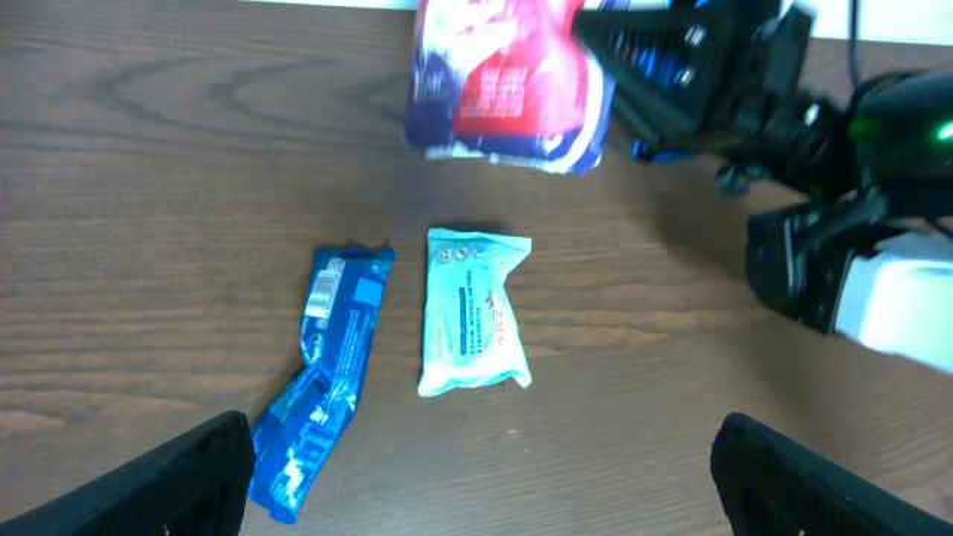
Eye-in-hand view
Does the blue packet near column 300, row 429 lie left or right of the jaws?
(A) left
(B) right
A
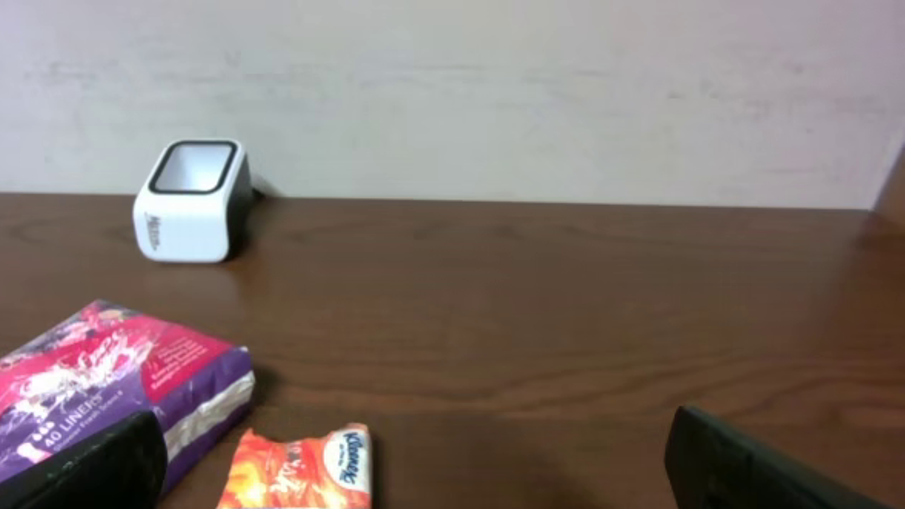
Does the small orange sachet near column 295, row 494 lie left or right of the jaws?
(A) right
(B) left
B
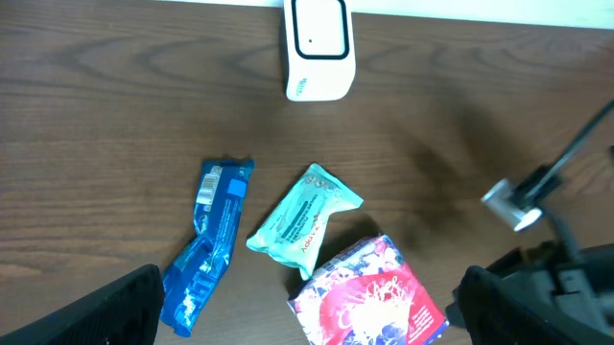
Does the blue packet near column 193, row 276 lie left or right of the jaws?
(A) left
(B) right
A
